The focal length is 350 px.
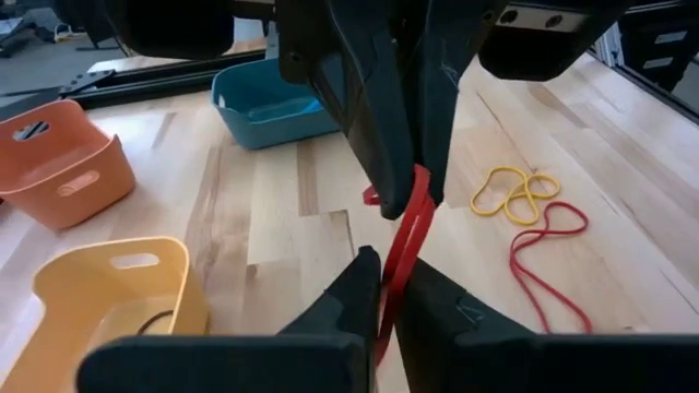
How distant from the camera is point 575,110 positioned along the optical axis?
0.390 meters

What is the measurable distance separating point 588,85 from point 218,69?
0.504 metres

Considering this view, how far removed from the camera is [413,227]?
0.089 meters

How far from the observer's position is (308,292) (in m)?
0.262

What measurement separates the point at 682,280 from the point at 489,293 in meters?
0.130

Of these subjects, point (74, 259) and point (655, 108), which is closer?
point (74, 259)

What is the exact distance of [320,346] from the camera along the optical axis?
0.035m

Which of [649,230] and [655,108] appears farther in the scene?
[655,108]

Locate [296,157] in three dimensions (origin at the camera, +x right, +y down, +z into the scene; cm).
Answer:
(-6.0, -4.5, 37.8)

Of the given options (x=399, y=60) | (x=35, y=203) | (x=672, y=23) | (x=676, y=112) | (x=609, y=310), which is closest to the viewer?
(x=399, y=60)

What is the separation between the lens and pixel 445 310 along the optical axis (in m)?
0.067

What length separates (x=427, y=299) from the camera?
7.1cm

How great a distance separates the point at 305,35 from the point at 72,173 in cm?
29.4

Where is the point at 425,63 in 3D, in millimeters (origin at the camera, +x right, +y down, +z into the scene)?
(21, -39, 101)

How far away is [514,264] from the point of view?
26.1 centimetres

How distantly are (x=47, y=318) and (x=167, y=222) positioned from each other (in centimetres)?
12.0

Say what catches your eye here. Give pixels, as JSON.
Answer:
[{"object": "red rubber band", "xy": [413, 207]}]

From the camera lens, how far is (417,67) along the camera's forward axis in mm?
105
